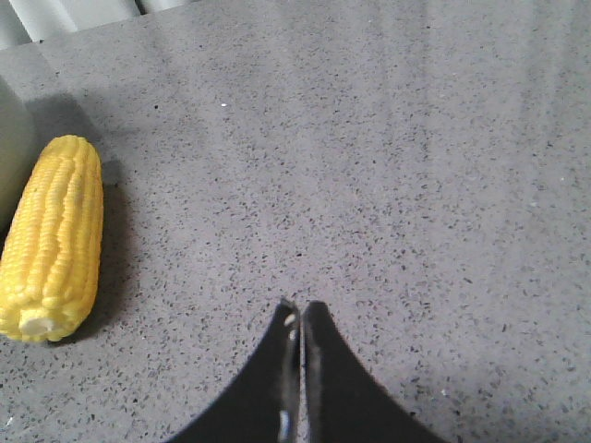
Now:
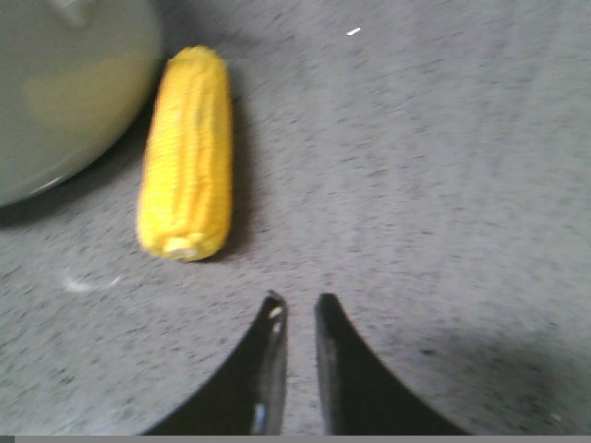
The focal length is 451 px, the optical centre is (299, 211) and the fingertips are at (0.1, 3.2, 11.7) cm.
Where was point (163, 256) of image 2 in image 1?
[21, 336]
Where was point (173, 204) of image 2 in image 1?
[23, 271]
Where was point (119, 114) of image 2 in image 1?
out of view
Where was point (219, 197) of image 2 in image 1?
[78, 260]
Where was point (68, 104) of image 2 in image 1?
out of view
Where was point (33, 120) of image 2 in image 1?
out of view
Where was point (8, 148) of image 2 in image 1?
out of view
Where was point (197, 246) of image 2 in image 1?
[52, 315]
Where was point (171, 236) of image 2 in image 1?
[22, 308]
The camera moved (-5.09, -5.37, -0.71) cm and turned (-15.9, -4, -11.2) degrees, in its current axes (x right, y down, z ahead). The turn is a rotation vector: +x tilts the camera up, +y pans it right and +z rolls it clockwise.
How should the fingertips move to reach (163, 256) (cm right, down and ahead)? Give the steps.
In image 1: (21, 336)
Lens distortion: small
Corrected for the turn = (21, 336) rotated by (15.9, 4, 11.2) degrees = (62, 157)
Shift in x = 62 - 163 = -101 px
Pixels from centre = 62 - 299 = -237 px
Depth = (focal length · move right - pixels from centre · move ahead) / shift = (451 · (-5.09) - (-237) · (-0.71)) / (-101) = (-2295.59 - 168.27) / (-101) = -2463.86 / (-101) = 24.4 cm
Right of the camera = (x - centre x) · depth / focal length = (163 - 299) · 24.4 / 451 = -7.4 cm
Down from the camera = (y - centre y) · depth / focal length = (256 - 211) · 24.4 / 451 = 2.4 cm
Offset = (right, down, depth) - fingertips = (-7.4, 2.4, 24.4) - (0.1, 3.2, 11.7) = (-7.5, -0.8, 12.7) cm
Between the fingers? no
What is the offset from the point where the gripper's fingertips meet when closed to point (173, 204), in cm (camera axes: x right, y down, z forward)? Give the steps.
In image 1: (23, 271)
Lens distortion: small
Corrected for the turn = (23, 271) rotated by (15.9, 4, 11.2) degrees = (66, 95)
Shift in y = 95 - 204 = -109 px
Pixels from centre = 95 - 211 = -116 px
Depth = (focal length · move down - pixels from centre · move ahead) / shift = (451 · (-5.37) - (-116) · (-0.71)) / (-109) = (-2421.87 - 82.36) / (-109) = -2504.23 / (-109) = 23.0 cm
Right of the camera = (x - centre x) · depth / focal length = (173 - 299) · 23.0 / 451 = -6.4 cm
Down from the camera = (y - centre y) · depth / focal length = (204 - 211) · 23.0 / 451 = -0.4 cm
Offset = (right, down, depth) - fingertips = (-6.4, -0.4, 23.0) - (0.1, 3.2, 11.7) = (-6.5, -3.6, 11.3) cm
Between the fingers? no
